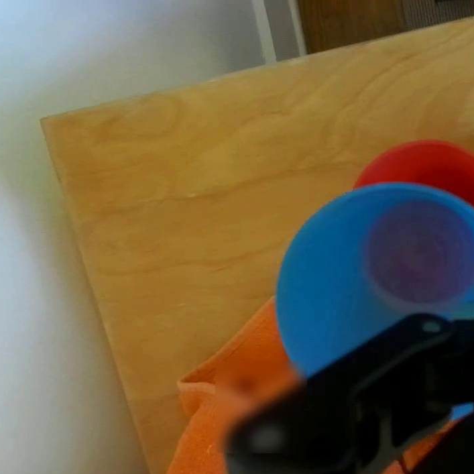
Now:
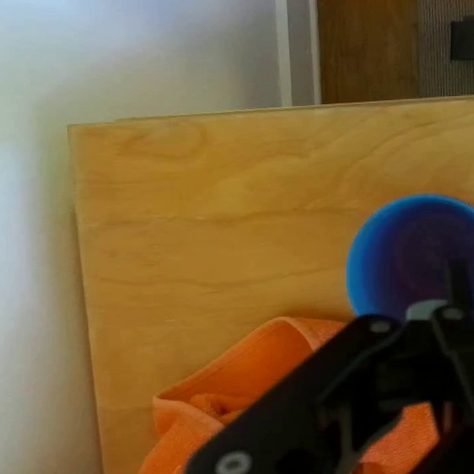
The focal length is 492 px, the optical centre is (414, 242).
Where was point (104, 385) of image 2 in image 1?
[129, 377]
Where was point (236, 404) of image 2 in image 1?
[259, 377]
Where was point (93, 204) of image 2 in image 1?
[82, 197]
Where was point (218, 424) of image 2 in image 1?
[245, 400]
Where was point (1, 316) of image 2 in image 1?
[16, 324]
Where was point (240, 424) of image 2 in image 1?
on the gripper
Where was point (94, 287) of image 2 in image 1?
[99, 282]
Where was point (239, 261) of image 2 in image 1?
[238, 234]
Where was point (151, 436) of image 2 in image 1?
[184, 421]
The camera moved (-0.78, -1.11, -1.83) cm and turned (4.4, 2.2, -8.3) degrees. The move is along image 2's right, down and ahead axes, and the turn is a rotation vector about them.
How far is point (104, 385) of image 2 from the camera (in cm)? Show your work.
Same point in image 1: (129, 377)
Lens distortion: small
Corrected for the turn = (129, 377) rotated by (-4.4, -2.2, 8.3) degrees = (76, 376)
Shift in x = 76 - 104 = -28 px
Pixels from centre = 76 - 414 = -338 px
Depth = (focal length * move right - pixels from centre * move ahead) / shift = (492 * (-0.78) - (-338) * (-1.83)) / (-28) = (-383.76 - 618.54) / (-28) = -1002.3 / (-28) = 35.8 cm
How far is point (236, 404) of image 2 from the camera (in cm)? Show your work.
Same point in image 1: (259, 377)
Lens distortion: small
Corrected for the turn = (259, 377) rotated by (-4.4, -2.2, 8.3) degrees = (213, 394)
Shift in x = 213 - 236 = -23 px
Pixels from centre = 213 - 414 = -201 px
Depth = (focal length * move right - pixels from centre * move ahead) / shift = (492 * (-0.78) - (-201) * (-1.83)) / (-23) = (-383.76 - 367.83) / (-23) = -751.59 / (-23) = 32.7 cm
